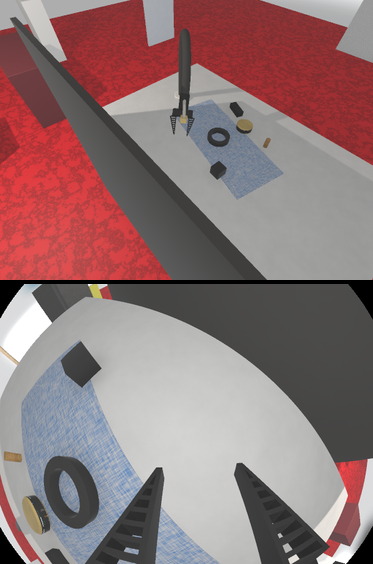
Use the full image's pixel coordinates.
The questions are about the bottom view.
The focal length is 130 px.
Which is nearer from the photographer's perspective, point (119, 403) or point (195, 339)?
point (119, 403)

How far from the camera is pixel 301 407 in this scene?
1.019 feet

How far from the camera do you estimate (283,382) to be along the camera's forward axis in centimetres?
30.9

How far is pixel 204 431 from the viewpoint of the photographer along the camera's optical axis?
6.69 inches

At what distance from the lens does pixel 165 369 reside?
0.189 meters

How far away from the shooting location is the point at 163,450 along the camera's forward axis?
0.162 meters

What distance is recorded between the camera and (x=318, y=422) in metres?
0.279

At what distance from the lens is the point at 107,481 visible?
14.6 centimetres

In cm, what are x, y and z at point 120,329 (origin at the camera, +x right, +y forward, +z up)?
(-14.6, 21.4, 20.7)

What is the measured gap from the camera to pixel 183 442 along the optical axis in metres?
0.166

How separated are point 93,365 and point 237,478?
250mm

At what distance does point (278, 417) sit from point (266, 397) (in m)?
0.041

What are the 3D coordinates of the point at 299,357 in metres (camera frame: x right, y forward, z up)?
(0.277, 0.209, 0.162)

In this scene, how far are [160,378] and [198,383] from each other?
57mm

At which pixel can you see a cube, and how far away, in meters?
(80, 364), 0.144 meters

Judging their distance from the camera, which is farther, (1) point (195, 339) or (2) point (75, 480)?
(1) point (195, 339)

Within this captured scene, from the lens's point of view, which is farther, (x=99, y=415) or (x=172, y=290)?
(x=172, y=290)

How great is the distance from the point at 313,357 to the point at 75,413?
0.501 m
